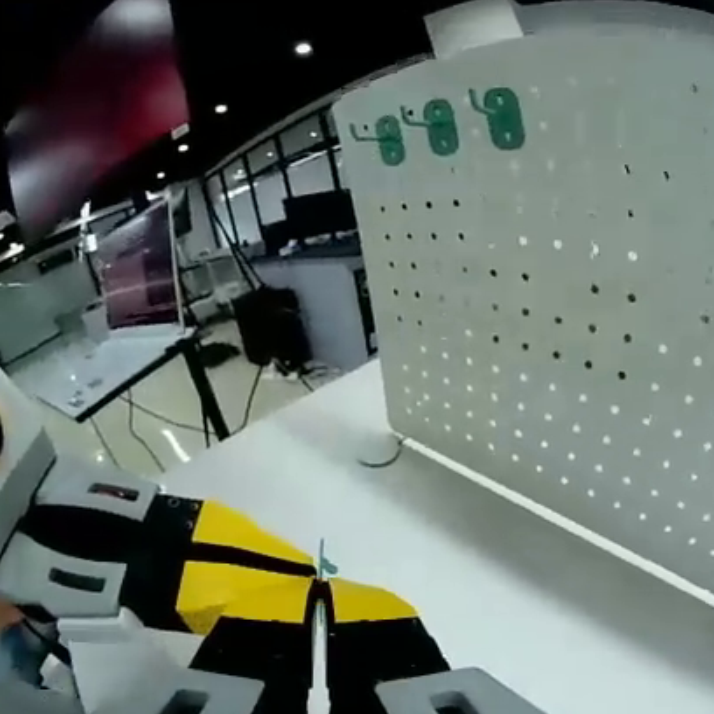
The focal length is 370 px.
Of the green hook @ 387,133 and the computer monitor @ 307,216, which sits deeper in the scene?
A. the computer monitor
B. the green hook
A. the computer monitor
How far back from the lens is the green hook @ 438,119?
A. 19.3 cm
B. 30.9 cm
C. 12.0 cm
A. 19.3 cm
